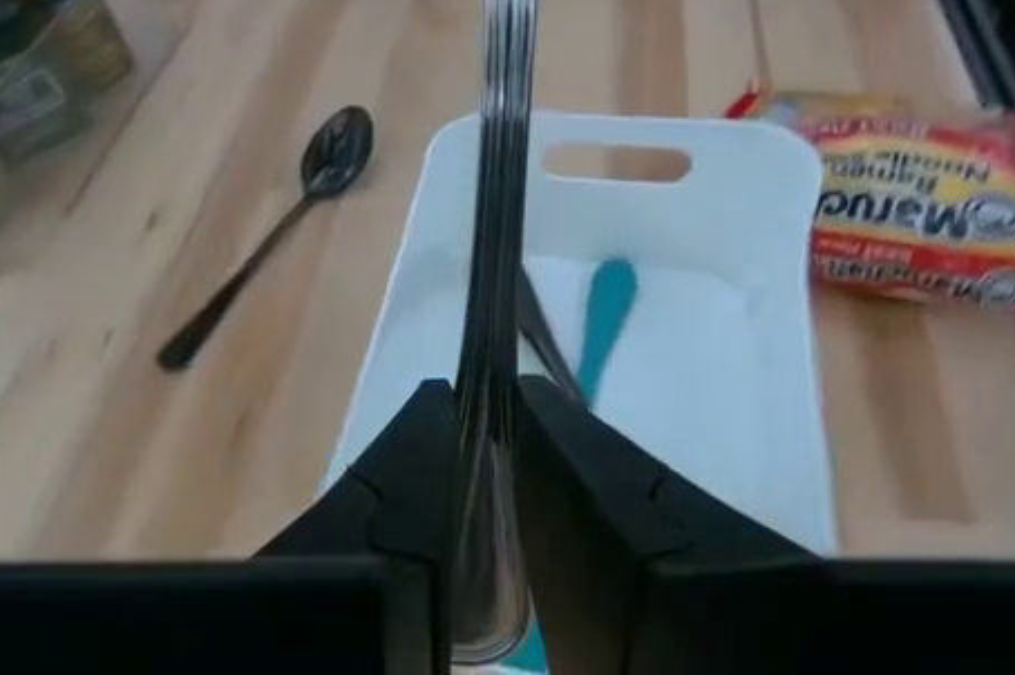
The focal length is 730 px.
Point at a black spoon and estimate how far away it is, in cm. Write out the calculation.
Pixel: (338, 150)
Opposite edges: (176, 369), (367, 114)
Apparent span = √((367 − 176)² + (369 − 114)²) = 319 px
True span ≈ 16.6 cm
Depth = focal length × true span / apparent span = 730 × 16.6 / 319 = 38.0 cm
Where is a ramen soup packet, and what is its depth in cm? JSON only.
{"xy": [949, 197], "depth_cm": 27.5}
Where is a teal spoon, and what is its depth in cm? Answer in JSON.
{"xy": [615, 282], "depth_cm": 32.1}
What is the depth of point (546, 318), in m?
0.32
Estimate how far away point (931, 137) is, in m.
0.30
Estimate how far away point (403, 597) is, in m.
0.04
